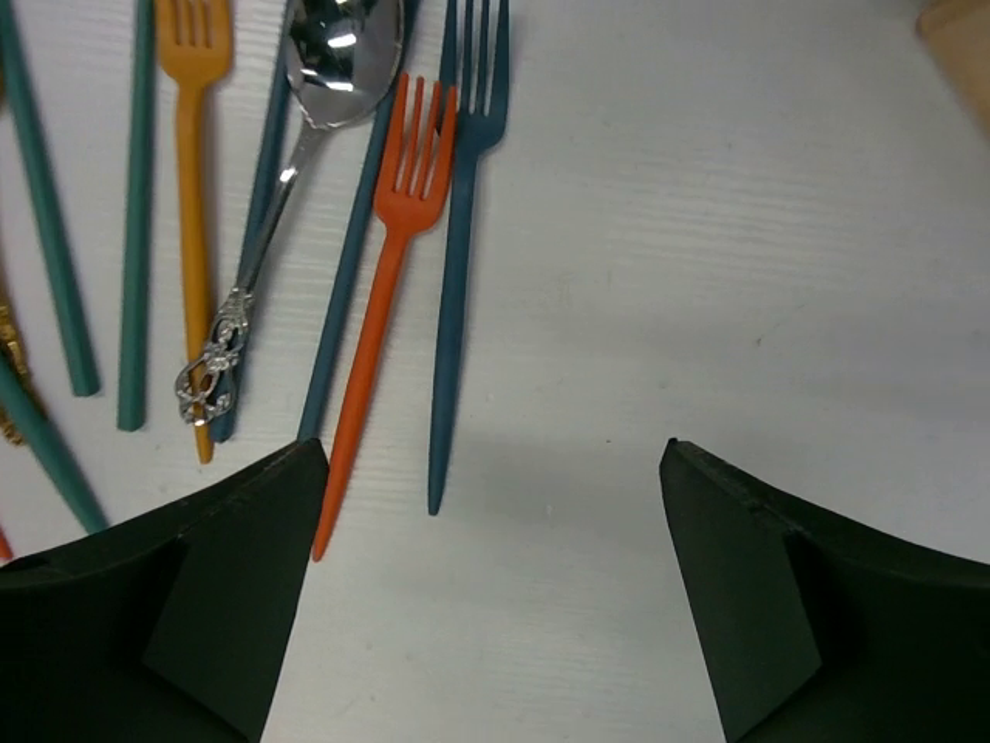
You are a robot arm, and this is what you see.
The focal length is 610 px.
[request] After turning the image 90 degrees counterclockwise, is the teal handle near (78,347) above or below the orange handle near (390,263)?
[reply] below
[request] Someone told to hand over the left one of the orange handle near (390,263) and the teal handle near (78,347), as seen in this photo, gives the orange handle near (390,263). Was that wrong?
[reply] yes
